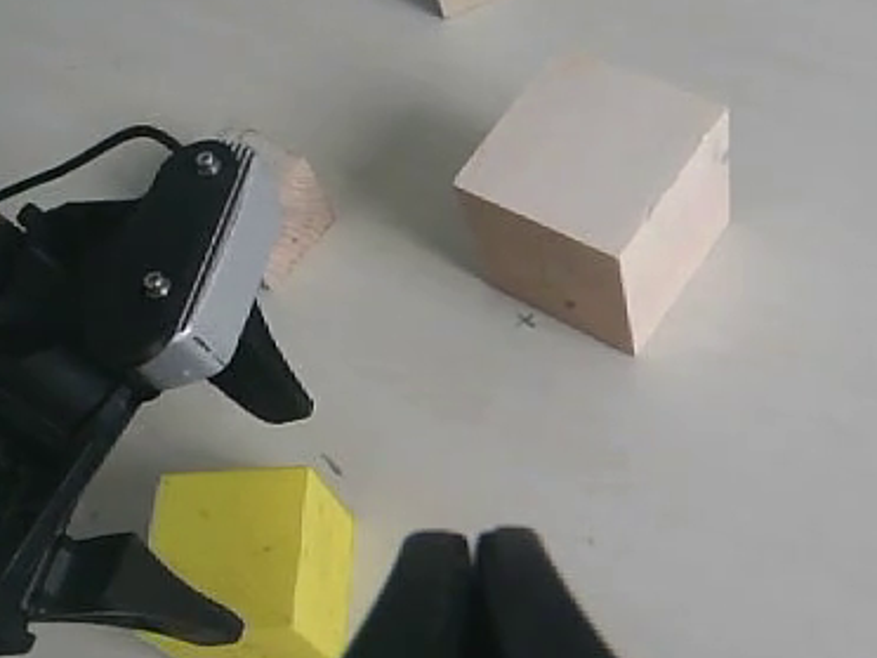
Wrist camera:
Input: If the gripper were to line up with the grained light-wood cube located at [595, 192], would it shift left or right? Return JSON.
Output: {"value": "right"}
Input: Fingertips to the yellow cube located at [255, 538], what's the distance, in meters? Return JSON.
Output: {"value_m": 0.314}
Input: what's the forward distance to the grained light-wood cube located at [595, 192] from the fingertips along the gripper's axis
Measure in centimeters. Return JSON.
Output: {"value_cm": 33.1}
